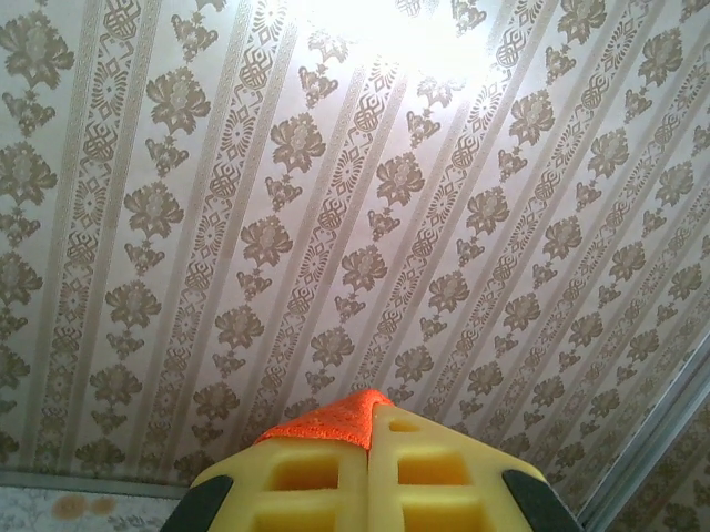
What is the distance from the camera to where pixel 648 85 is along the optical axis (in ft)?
1.930

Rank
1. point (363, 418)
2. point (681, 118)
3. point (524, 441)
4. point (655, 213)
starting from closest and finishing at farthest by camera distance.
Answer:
point (363, 418), point (681, 118), point (655, 213), point (524, 441)

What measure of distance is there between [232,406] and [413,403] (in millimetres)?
296

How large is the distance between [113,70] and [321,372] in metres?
0.478

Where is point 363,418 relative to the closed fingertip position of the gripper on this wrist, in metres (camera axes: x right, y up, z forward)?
(-0.001, 0.005, -0.011)

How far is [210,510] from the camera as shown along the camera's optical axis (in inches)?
2.21

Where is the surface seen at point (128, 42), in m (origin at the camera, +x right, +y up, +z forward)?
(-0.244, 0.237, 0.453)

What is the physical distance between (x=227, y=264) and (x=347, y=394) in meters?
0.289

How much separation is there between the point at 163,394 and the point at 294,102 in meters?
0.453

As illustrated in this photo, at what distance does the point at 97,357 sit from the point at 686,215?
91.6 centimetres

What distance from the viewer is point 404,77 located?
1.713 ft

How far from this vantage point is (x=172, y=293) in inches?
22.59

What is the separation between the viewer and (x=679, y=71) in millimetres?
589

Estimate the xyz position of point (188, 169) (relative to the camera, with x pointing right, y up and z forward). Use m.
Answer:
(-0.205, 0.117, 0.516)

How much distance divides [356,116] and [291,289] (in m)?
0.247

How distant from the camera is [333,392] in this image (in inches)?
27.21

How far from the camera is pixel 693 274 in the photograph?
2.433 feet

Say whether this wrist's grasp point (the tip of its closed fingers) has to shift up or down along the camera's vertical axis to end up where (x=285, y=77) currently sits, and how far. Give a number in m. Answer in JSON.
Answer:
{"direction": "up", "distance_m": 0.253}

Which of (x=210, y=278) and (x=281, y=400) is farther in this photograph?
(x=281, y=400)

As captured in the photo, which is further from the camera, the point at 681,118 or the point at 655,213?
the point at 655,213

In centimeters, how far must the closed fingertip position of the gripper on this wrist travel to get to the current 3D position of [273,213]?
48.9

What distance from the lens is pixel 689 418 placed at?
0.827 metres

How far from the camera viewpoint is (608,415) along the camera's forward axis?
33.26 inches

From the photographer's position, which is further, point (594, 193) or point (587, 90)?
point (594, 193)

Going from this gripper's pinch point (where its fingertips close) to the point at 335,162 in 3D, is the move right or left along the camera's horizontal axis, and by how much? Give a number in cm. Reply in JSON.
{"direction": "left", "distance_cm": 3.1}

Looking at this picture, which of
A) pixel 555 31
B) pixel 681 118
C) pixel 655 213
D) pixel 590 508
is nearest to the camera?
pixel 555 31

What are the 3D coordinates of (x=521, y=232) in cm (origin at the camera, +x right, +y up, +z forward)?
(24.3, 5.1, 64.2)
